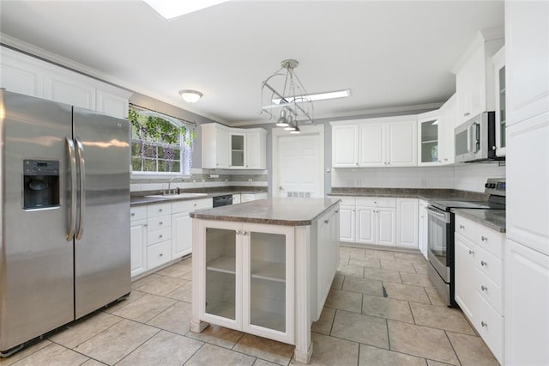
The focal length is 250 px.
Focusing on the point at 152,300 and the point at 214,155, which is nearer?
the point at 152,300

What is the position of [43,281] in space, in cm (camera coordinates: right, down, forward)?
(-167, 71, 182)

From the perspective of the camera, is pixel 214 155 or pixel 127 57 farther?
pixel 214 155

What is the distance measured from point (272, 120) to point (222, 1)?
3.65 m

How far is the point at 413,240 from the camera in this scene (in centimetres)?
392

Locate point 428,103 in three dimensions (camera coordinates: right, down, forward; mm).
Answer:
(2614, -1347, 4285)

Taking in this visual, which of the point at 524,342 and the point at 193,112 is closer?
the point at 524,342

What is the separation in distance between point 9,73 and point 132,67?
1.10 meters

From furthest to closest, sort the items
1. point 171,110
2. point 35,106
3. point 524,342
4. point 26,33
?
point 171,110
point 26,33
point 35,106
point 524,342

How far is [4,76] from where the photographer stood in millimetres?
2014

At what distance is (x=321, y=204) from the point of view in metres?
2.52

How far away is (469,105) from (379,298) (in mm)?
2109

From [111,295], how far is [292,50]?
2.88 meters

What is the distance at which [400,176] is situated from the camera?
455 cm

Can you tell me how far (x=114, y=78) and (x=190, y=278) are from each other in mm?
2660

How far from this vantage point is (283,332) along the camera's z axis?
5.49 ft

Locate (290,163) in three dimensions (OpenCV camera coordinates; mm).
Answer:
(345, -420, 5488)

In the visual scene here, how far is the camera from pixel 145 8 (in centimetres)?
192

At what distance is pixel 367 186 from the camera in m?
4.79

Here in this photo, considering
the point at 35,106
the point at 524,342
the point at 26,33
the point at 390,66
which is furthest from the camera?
the point at 390,66

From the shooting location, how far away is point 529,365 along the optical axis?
3.96 feet

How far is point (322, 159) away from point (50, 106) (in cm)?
417

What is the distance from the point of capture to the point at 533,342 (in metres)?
1.18
